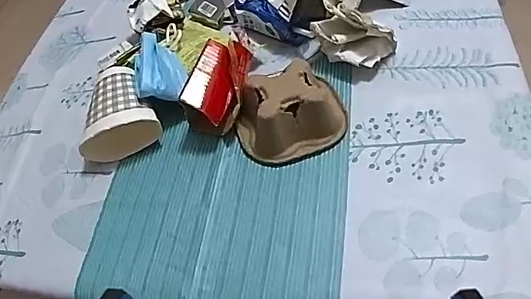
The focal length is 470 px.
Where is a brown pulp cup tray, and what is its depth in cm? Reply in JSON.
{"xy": [293, 113], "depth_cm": 42.6}
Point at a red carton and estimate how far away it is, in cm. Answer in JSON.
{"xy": [215, 91], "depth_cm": 44.0}
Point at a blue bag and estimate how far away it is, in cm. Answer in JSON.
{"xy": [156, 70], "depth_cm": 46.2}
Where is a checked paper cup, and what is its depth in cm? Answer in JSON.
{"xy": [119, 118], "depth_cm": 43.7}
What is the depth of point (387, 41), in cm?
48.3
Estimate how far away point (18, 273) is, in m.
0.40
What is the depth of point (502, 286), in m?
0.33
